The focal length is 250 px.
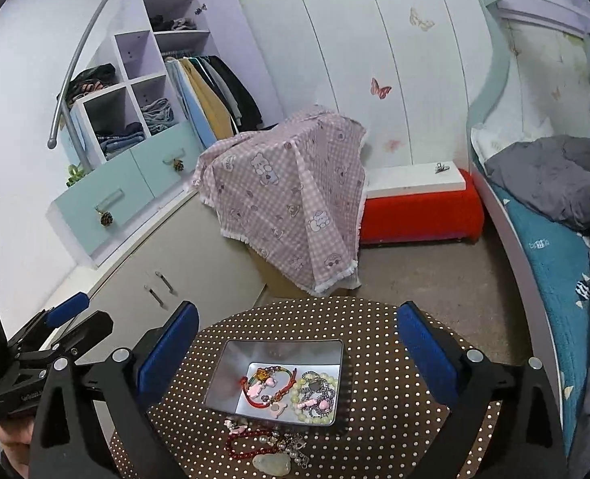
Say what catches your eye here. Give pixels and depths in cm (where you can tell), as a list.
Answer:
- dark red bead string (243, 444)
- pale bead bracelet (318, 395)
- pale jade pendant (272, 464)
- metal tin (233, 375): 27.4 cm
- round brown polka-dot table (378, 327): 30.1 cm
- red cord bracelet (272, 391)

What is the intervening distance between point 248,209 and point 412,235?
892 millimetres

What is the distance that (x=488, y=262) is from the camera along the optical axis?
1.043m

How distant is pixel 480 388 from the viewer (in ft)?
0.154

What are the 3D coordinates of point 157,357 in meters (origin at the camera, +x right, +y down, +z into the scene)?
(-0.049, 0.043, 0.072)

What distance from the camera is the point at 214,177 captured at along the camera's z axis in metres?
0.995

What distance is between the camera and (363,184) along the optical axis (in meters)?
1.263

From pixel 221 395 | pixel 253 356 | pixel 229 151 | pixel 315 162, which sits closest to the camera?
pixel 221 395

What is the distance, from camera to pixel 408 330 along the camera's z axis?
94mm

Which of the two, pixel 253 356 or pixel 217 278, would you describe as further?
pixel 217 278

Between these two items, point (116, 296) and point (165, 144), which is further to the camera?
point (165, 144)

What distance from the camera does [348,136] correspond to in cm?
116.2

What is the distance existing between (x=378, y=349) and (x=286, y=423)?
0.148 metres

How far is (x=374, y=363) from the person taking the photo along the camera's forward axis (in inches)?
10.35

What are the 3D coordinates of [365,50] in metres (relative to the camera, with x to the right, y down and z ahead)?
(0.389, -1.037, 1.037)

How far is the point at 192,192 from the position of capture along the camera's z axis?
967 mm

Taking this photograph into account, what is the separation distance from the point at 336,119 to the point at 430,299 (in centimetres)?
99.1

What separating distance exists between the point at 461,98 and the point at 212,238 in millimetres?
1520
